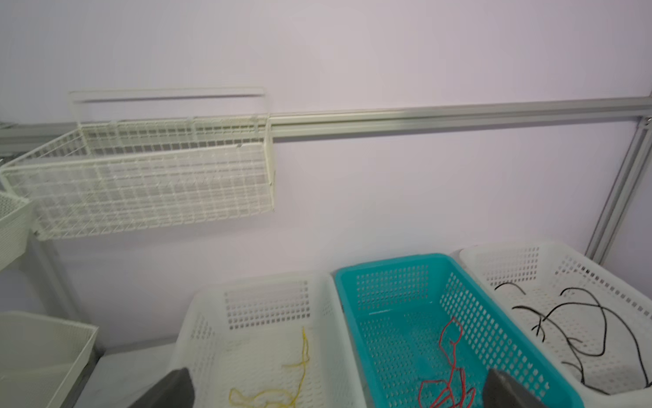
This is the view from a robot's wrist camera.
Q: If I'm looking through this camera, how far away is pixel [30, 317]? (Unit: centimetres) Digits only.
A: 37.2
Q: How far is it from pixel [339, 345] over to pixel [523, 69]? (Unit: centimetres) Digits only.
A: 55.9
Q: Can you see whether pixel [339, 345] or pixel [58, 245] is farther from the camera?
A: pixel [58, 245]
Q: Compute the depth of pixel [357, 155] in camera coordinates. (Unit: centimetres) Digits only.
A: 55.1
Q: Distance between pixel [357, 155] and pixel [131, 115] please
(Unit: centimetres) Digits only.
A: 36.3
